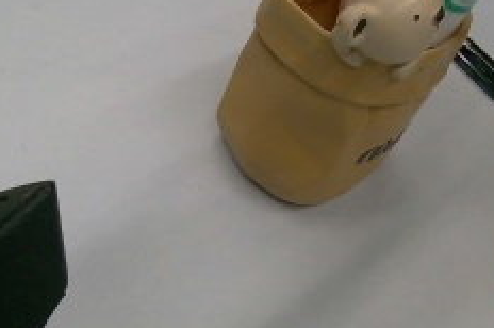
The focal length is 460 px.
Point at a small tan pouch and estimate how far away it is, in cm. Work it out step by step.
Pixel: (316, 113)
Endpoints: (253, 30), (403, 127)
Apparent span = √((403 − 253)² + (127 − 30)²) = 179 px
Actual span ≈ 6.5 cm
Distance from the camera = focal length × actual span / apparent span = 460 × 6.5 / 179 = 16.7 cm
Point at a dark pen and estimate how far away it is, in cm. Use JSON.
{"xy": [490, 77], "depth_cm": 26.6}
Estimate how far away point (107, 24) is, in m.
0.240
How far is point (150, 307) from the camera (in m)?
0.162
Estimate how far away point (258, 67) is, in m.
0.165
